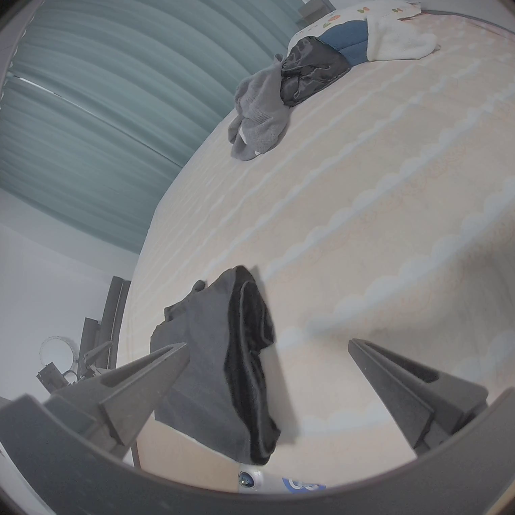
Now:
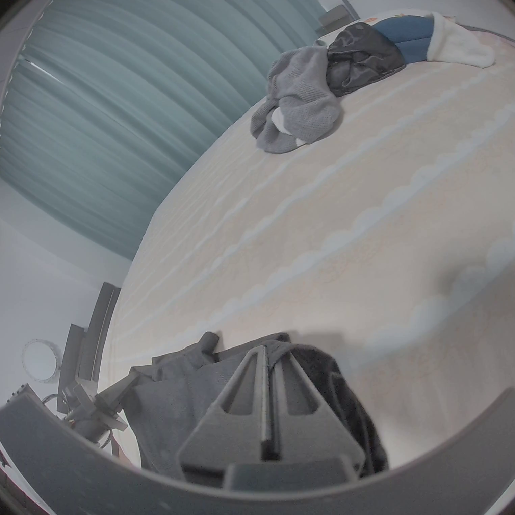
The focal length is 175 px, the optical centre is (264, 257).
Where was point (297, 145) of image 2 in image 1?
[256, 154]
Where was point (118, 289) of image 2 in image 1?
[127, 281]
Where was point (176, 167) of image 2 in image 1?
[173, 164]
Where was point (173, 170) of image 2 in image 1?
[170, 167]
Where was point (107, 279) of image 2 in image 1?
[116, 273]
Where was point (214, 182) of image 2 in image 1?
[205, 182]
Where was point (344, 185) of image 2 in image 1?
[271, 186]
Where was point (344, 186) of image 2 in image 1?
[271, 187]
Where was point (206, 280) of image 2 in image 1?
[199, 253]
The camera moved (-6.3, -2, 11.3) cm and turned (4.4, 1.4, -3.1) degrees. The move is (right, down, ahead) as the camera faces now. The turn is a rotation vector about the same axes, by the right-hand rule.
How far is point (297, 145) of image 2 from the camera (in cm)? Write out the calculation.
In image 1: (256, 154)
Lens distortion: too large to triangulate
Depth ~ 22.6 cm
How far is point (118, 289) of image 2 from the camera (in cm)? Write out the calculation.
In image 1: (127, 281)
Lens distortion: too large to triangulate
Depth ~ 186.9 cm
